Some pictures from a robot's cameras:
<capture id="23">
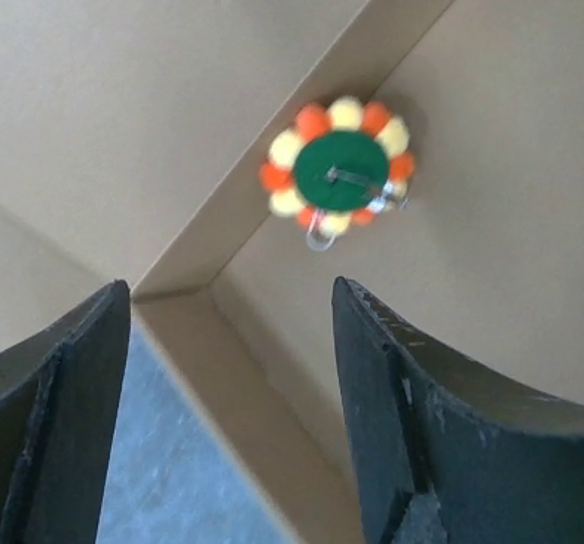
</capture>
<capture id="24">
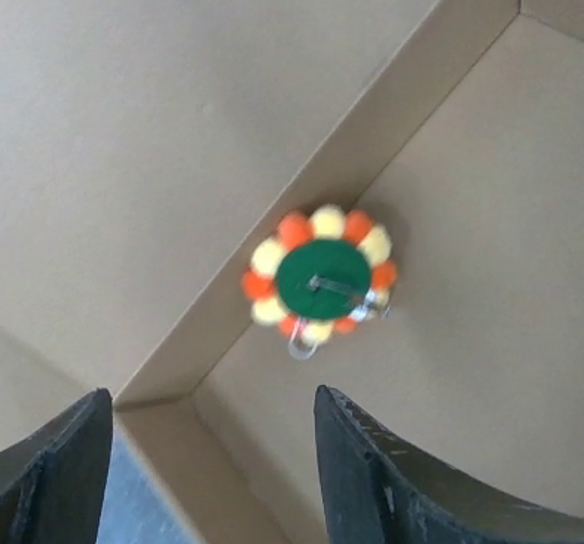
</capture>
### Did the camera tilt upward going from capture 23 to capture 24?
Yes

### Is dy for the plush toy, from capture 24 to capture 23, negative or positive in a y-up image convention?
Positive

